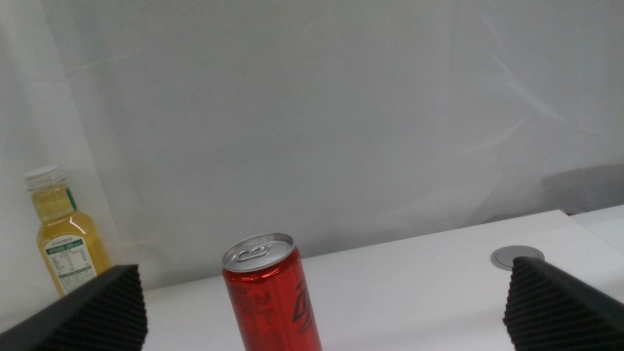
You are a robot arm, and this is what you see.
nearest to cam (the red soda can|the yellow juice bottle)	the red soda can
